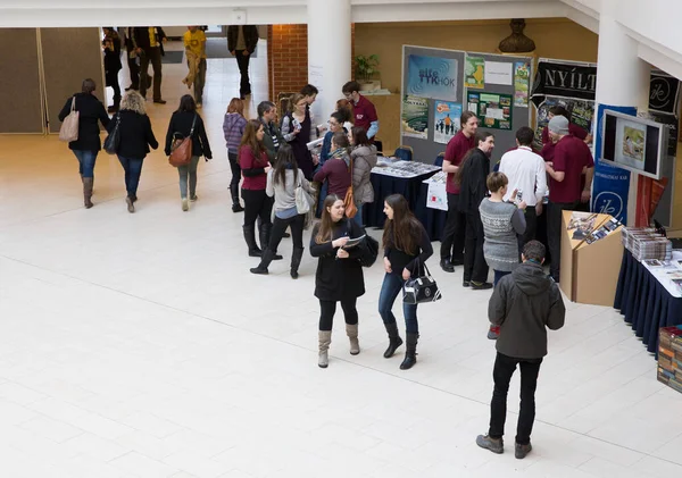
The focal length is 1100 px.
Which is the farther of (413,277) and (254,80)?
(254,80)

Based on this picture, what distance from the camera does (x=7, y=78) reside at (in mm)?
18391

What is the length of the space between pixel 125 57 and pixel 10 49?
29.3ft

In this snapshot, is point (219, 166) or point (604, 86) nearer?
point (604, 86)

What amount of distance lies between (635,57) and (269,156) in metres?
3.86

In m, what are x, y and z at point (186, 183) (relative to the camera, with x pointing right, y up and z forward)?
(-1.89, 0.68, 13.55)

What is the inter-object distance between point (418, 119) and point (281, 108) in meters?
2.06

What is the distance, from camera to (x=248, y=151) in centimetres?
1122

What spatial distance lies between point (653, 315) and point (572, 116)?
4573mm

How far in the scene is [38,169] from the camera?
1600 centimetres

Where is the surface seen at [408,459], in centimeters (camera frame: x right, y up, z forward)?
(46, -149, 746)

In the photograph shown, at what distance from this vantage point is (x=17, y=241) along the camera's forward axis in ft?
41.1

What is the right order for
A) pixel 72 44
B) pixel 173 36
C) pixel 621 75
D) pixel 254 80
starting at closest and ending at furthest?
1. pixel 621 75
2. pixel 72 44
3. pixel 254 80
4. pixel 173 36

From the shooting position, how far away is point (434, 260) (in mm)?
11742

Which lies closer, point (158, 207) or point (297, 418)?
point (297, 418)

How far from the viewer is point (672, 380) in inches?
335

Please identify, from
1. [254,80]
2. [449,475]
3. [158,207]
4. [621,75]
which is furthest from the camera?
[254,80]

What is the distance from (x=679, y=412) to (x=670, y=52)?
3.22 metres

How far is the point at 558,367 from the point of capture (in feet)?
29.2

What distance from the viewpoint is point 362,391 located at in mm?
8547

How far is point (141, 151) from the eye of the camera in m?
13.3

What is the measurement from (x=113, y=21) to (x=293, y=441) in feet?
26.4

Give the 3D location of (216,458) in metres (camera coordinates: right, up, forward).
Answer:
(-0.85, -1.49, 7.52)
